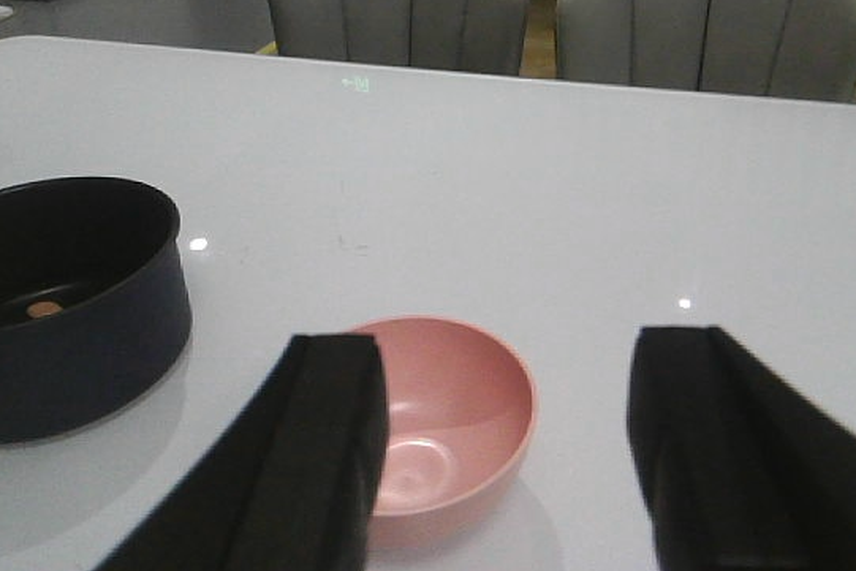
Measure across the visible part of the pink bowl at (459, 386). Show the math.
Actual size ≈ 11.5 cm
Edge pixels: (441, 319), (457, 530)
Size in pixels = √((457 − 441)² + (530 − 319)²) = 212 px
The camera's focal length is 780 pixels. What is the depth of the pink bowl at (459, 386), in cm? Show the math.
Depth = focal length × actual size ÷ size in pixels = 780 × 11.5 ÷ 212 = 42.3 cm
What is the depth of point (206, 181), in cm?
72.1
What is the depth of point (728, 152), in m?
0.77
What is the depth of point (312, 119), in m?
0.84
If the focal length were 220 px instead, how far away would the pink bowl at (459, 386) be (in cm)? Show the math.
Depth = focal length × actual size ÷ size in pixels = 220 × 11.5 ÷ 212 = 11.9 cm
